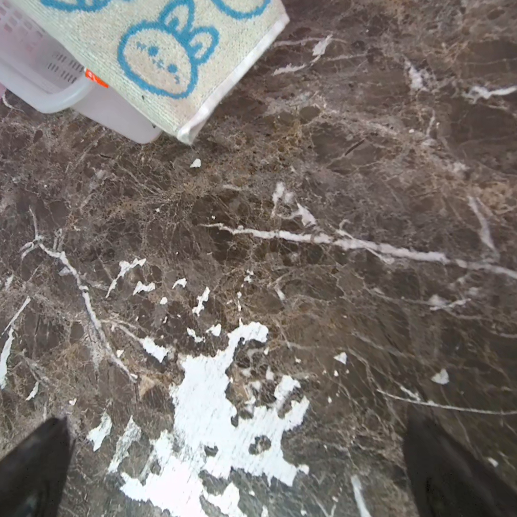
For a straight-on approach to the towel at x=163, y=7, what lateral and vertical repositioning does the gripper need first, in cm?
=> Move 5 centimeters to the left and 12 centimeters up to align with the towel.
If we only count the gripper's forward direction, how far is the towel from the fingertips, in cm?
=> The towel: 22 centimeters.
